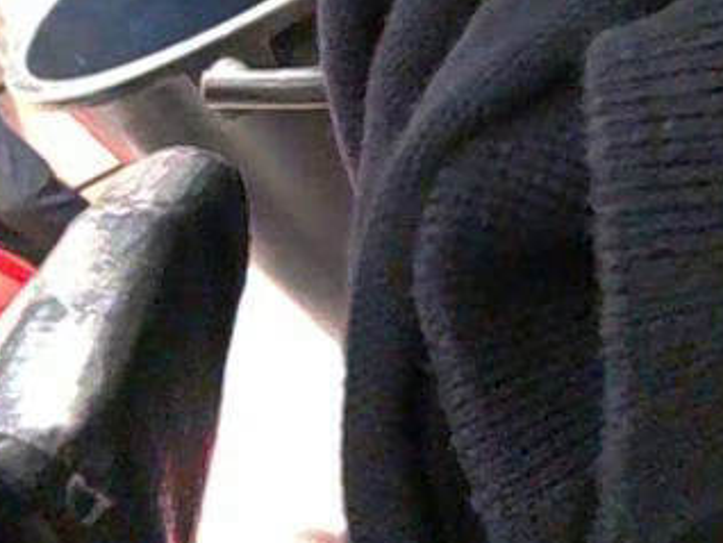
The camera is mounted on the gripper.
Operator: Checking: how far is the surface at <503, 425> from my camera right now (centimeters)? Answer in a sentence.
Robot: The image puts the surface at <503, 425> at a depth of 7.3 cm.
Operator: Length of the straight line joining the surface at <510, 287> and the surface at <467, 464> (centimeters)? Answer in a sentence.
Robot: The 3D distance between the surface at <510, 287> and the surface at <467, 464> comes to 1.6 cm.
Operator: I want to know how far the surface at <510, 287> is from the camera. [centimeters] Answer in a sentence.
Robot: By my estimate, the surface at <510, 287> is 6.9 cm from the camera.
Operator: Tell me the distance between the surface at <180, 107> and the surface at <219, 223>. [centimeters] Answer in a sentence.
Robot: The real-world distance between the surface at <180, 107> and the surface at <219, 223> is approximately 21.3 cm.
